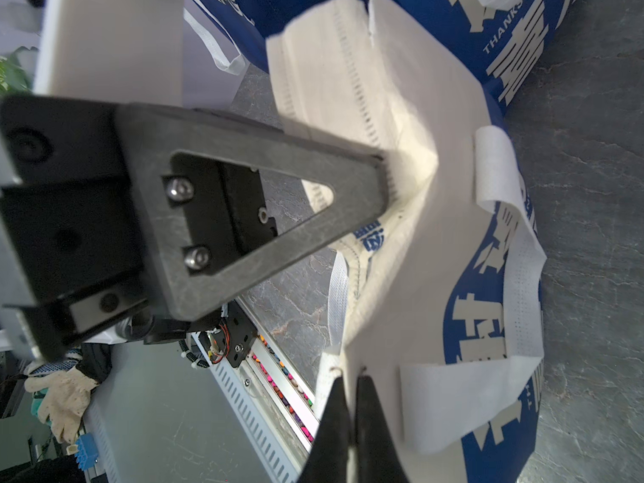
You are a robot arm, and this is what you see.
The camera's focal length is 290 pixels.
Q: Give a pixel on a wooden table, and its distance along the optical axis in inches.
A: not in view
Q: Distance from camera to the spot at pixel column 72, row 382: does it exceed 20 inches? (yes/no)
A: yes
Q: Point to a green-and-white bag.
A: green-and-white bag not visible
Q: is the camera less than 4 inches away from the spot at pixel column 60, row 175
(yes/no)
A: yes
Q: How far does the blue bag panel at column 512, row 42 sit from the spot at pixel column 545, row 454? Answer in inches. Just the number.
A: 13.1
